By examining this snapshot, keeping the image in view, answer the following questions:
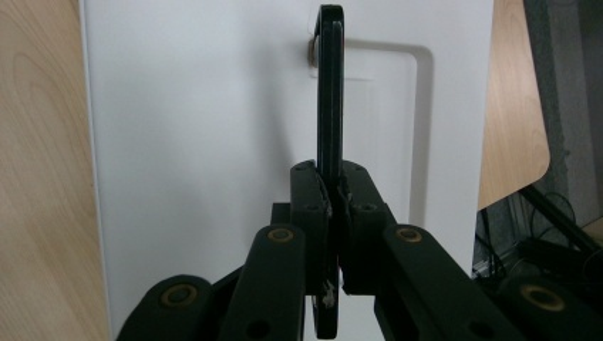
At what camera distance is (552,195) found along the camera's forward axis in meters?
1.265

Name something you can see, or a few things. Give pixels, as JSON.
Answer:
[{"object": "white lid", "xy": [214, 142]}]

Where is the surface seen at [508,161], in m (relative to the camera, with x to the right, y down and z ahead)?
(0.243, -0.010, 0.360)

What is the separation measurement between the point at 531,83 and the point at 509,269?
116.5 cm

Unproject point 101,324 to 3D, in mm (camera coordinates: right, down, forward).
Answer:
(-161, 125, 247)

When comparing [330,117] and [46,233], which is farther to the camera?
[46,233]

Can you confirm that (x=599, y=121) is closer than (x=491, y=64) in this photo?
No

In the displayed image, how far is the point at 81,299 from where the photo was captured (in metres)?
0.241

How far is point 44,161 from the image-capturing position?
0.738ft

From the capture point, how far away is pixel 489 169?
35.2cm

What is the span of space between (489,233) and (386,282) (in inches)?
53.21

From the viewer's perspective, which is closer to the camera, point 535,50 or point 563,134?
point 535,50

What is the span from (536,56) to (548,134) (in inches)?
12.17

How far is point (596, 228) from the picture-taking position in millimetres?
1349

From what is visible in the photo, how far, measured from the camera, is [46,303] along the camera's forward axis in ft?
0.769

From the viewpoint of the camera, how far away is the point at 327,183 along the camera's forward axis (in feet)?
0.319

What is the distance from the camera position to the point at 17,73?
0.215 metres

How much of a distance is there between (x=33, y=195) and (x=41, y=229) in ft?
0.086
